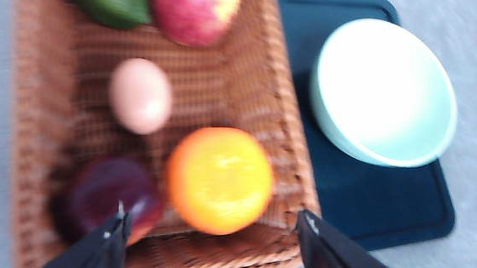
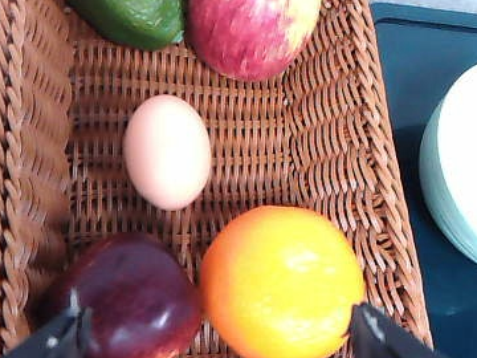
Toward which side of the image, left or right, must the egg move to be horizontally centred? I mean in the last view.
Right.
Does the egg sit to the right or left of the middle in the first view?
Left.
